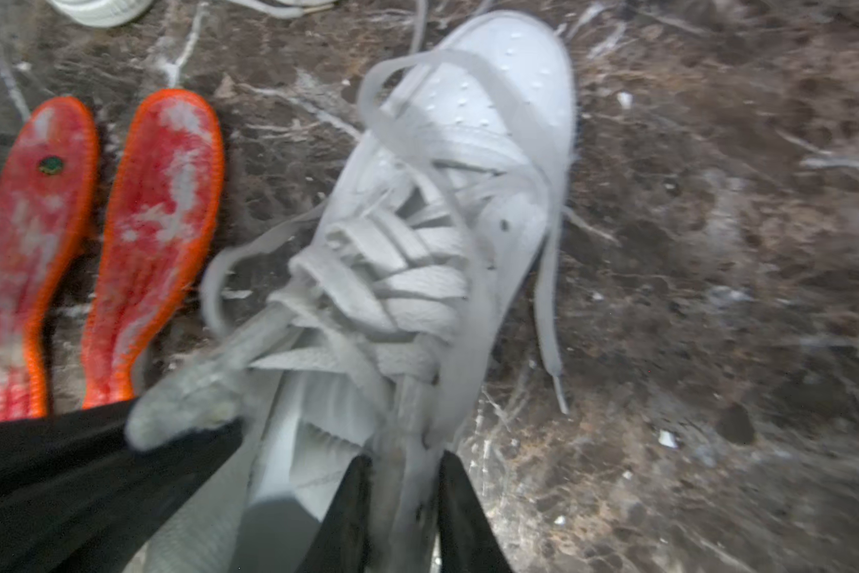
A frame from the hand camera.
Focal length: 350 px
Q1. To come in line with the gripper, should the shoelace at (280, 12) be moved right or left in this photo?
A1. right

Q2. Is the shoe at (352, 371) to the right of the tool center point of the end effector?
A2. no

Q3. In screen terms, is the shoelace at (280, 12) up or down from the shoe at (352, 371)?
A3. up

